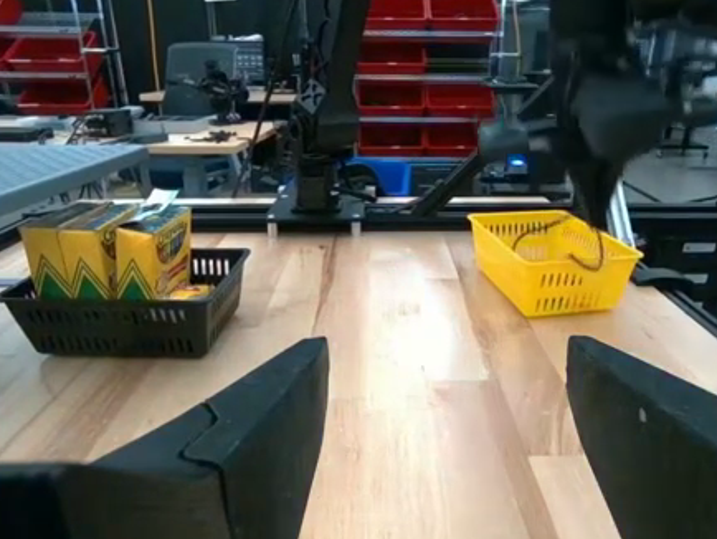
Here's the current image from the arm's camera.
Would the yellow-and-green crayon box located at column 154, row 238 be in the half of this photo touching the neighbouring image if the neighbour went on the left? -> Yes
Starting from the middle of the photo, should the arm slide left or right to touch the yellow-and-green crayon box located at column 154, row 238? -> Left
